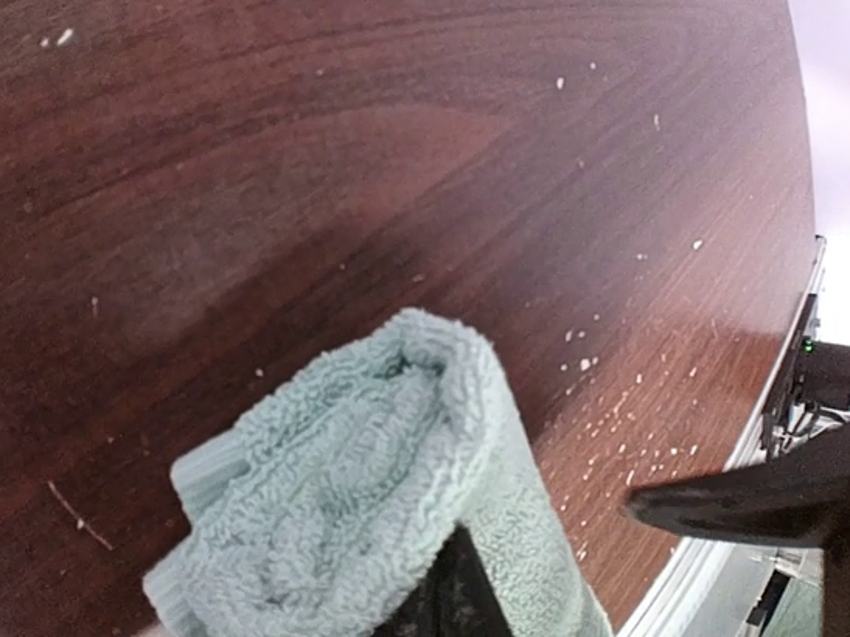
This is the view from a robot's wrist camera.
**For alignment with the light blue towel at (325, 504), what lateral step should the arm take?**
1.8 centimetres to the left

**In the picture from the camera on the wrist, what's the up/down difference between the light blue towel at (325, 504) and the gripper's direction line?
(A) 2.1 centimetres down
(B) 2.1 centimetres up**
(B)

